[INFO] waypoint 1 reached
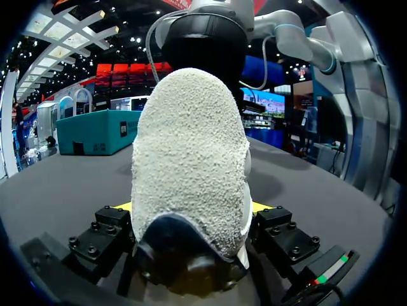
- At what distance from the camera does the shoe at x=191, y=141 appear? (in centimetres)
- around 5.3 cm
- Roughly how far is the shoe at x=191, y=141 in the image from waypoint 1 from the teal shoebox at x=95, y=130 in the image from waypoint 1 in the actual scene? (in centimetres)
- around 42.4 cm
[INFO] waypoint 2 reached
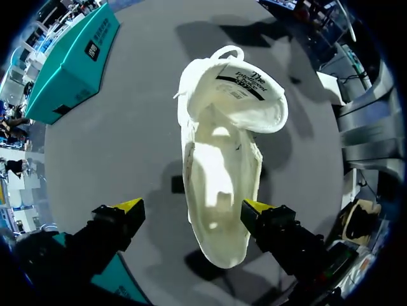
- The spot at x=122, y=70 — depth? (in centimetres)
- around 24.8 cm
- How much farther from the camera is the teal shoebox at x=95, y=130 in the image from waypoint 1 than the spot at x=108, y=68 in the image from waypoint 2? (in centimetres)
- 7.2 cm
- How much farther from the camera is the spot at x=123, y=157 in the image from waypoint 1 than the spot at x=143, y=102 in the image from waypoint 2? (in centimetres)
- 11.1 cm
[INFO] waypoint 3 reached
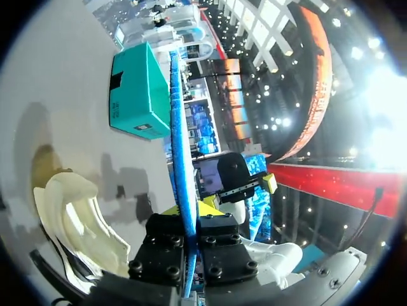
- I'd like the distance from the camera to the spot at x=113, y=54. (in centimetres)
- around 32.3 cm
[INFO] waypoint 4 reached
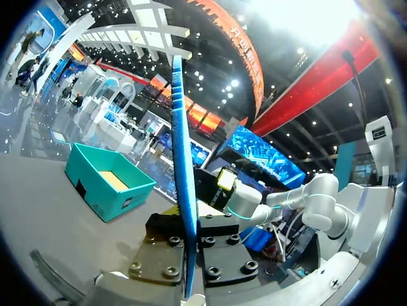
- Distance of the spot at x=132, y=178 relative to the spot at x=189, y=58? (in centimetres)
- around 549.5 cm
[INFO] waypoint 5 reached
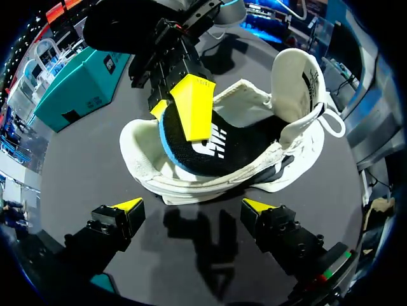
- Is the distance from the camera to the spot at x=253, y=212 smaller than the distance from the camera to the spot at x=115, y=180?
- yes
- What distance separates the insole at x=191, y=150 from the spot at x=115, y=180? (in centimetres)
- around 18.7 cm
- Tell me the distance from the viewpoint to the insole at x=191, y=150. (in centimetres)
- around 8.5 cm
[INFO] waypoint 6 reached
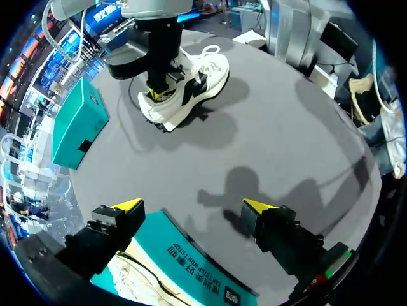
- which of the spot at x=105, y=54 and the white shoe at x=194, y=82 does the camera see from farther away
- the spot at x=105, y=54
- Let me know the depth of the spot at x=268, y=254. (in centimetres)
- around 21.2 cm
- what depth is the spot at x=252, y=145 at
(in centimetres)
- around 29.2 cm
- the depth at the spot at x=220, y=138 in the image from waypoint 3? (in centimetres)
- around 596.0 cm
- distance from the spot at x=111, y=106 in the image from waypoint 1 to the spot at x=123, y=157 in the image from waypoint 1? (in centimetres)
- around 525.4 cm
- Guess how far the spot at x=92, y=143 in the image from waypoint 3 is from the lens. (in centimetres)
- around 25.1 cm
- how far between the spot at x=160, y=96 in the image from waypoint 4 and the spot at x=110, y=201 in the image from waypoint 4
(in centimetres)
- around 649.7 cm
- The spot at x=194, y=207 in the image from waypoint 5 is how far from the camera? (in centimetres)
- around 17.6 cm
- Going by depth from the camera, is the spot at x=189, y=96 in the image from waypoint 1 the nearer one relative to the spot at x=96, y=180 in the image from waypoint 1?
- yes
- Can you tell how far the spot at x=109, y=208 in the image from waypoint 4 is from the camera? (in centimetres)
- around 33.4 cm
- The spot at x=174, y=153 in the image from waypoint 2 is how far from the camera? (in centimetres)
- around 22.5 cm
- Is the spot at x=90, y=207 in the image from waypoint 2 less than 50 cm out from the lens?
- yes
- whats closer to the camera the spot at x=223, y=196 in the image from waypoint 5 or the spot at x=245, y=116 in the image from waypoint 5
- the spot at x=245, y=116 in the image from waypoint 5
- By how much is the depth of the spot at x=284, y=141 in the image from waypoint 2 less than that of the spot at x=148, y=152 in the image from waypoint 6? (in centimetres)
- 12.8 cm
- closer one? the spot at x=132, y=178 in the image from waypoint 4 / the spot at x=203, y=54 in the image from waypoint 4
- the spot at x=132, y=178 in the image from waypoint 4
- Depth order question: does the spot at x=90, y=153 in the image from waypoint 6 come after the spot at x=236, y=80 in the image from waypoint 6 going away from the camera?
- yes
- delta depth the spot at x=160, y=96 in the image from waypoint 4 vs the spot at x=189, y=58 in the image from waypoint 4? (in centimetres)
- around 143.9 cm
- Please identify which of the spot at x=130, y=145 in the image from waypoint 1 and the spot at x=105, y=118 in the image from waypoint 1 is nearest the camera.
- the spot at x=105, y=118 in the image from waypoint 1
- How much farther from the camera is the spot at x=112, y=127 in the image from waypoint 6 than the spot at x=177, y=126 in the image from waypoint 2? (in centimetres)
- 18.5 cm
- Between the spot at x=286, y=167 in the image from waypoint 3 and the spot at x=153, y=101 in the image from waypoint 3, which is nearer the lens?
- the spot at x=153, y=101 in the image from waypoint 3
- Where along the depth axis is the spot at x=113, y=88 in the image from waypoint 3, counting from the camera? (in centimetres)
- around 33.2 cm
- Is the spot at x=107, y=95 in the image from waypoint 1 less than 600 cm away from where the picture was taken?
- yes
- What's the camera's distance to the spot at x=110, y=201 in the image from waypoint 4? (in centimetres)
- around 33.5 cm
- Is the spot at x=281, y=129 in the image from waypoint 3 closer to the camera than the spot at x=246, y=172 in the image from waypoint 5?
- no
